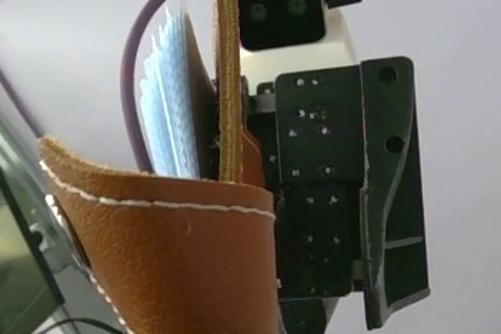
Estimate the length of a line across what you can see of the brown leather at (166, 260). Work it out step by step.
Actual size ≈ 2.5 cm
Opposite edges: (90, 264), (272, 255)
Apparent size = √((272 - 90)² + (264 - 255)²) = 182 px
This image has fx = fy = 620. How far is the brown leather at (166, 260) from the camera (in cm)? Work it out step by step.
Distance = focal length × actual size / apparent size = 620 × 2.5 / 182 = 8.5 cm
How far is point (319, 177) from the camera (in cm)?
25.1
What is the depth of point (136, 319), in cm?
8.3
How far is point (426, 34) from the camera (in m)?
0.633
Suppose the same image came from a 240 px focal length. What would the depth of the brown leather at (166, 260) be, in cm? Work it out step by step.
Distance = focal length × actual size / apparent size = 240 × 2.5 / 182 = 3.3 cm
